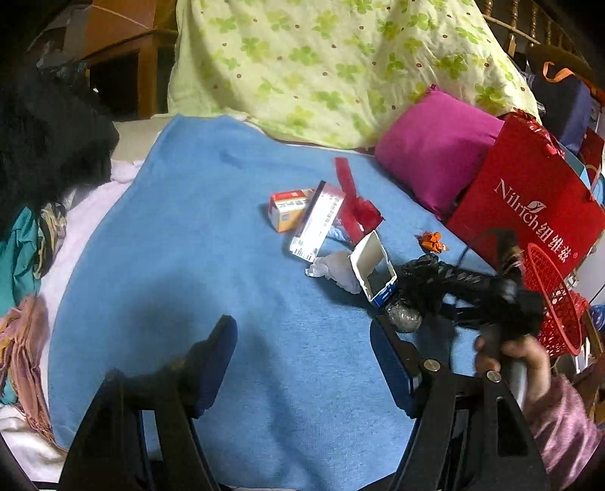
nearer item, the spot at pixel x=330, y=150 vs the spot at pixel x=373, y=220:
the spot at pixel x=373, y=220
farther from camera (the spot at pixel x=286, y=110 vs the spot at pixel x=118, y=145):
the spot at pixel x=286, y=110
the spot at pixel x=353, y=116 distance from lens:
792 mm
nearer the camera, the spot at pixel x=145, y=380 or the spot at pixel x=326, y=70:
the spot at pixel x=145, y=380
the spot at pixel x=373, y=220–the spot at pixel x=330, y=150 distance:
436 mm
